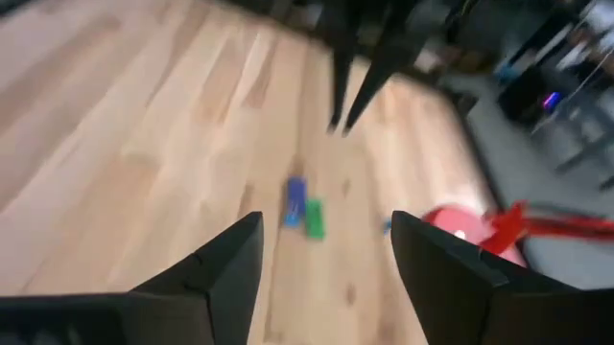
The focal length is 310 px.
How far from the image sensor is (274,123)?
43.4 centimetres

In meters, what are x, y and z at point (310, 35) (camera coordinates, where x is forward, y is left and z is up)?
(0.658, -0.012, 0.283)

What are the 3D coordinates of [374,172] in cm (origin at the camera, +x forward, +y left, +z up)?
(45.0, -10.0, -0.5)

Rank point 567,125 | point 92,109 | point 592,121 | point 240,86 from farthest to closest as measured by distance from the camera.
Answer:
point 567,125 → point 592,121 → point 240,86 → point 92,109

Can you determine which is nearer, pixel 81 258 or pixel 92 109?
pixel 81 258

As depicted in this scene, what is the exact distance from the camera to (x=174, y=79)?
0.412 m

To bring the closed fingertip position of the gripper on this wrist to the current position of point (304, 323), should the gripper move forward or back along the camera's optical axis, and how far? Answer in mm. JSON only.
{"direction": "forward", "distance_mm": 167}

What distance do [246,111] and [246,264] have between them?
366 mm

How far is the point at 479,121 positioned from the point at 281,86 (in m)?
3.004

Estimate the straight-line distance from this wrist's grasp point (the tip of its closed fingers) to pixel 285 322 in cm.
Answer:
19.9

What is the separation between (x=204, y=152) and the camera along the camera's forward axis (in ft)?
1.163

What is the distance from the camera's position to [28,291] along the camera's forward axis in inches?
8.51

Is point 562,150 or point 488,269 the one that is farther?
point 562,150

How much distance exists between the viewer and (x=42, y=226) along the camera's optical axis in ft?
0.802

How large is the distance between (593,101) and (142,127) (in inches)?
148.25

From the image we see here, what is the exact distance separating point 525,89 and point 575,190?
1.047 metres

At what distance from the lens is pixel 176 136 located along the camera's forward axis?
0.353 meters

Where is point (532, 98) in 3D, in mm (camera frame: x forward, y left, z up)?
(2960, -2182, 685)

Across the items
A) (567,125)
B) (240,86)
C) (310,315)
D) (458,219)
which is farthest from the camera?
(567,125)

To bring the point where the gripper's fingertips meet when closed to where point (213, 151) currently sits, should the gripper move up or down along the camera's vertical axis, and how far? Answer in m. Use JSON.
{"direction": "up", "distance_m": 0.039}

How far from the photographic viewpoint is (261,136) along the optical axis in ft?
1.334

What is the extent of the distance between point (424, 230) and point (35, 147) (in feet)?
1.123

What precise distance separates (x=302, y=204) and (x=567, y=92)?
11.629ft

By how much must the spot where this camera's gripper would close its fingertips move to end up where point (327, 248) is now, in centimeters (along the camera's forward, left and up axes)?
(22.7, -1.4, -6.6)

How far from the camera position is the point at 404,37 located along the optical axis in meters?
0.224

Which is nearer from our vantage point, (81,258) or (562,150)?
(81,258)

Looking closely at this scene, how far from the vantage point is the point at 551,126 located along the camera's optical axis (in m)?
3.121
